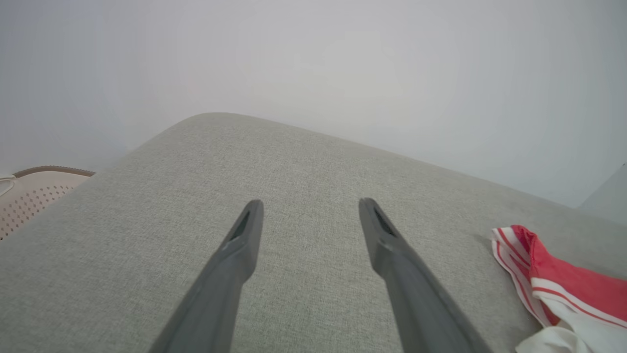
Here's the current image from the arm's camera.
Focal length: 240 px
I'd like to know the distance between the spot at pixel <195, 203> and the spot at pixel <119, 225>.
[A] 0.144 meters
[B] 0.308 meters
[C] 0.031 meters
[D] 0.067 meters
[D]
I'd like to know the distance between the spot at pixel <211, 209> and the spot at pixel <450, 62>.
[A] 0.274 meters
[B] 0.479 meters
[B]
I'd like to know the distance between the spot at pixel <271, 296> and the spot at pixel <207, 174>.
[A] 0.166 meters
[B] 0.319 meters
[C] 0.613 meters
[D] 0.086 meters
[A]
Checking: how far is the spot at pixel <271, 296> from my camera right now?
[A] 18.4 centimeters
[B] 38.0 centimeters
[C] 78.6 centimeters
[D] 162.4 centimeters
[A]
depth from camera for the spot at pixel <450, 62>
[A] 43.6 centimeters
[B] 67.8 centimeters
[A]
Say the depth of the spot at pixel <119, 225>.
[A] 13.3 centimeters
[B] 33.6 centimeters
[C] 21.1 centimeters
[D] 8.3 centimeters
[C]
